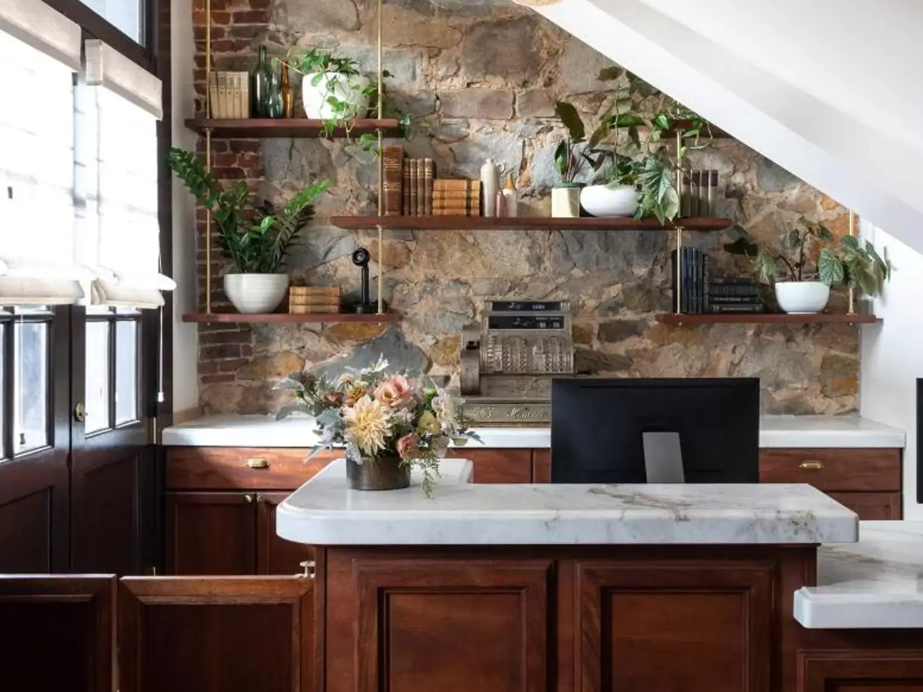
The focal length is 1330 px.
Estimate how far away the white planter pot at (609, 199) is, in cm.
558.6
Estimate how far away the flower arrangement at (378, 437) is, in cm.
286.1
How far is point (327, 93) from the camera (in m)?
5.574
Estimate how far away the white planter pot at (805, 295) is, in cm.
562.1
